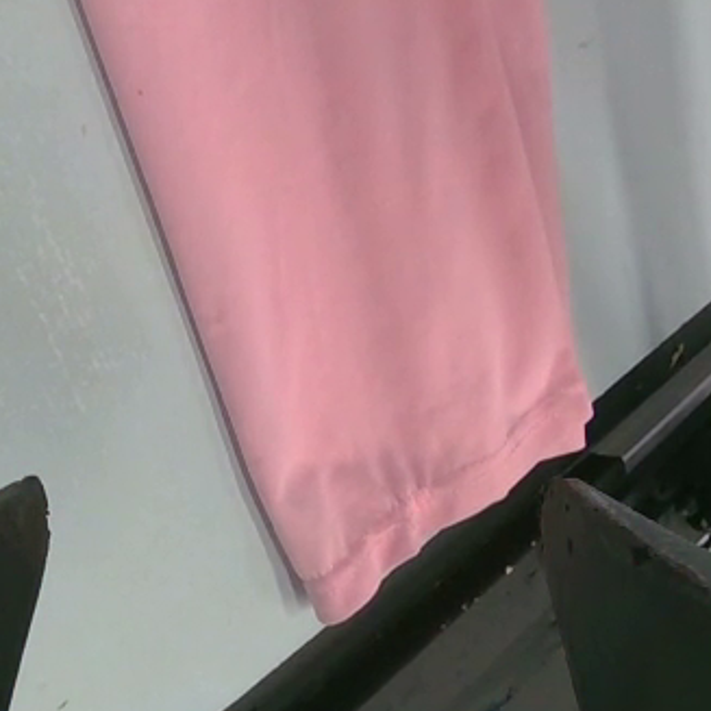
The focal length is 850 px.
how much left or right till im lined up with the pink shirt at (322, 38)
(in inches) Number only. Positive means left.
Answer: -0.4
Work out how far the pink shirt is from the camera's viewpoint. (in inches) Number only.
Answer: 11.3
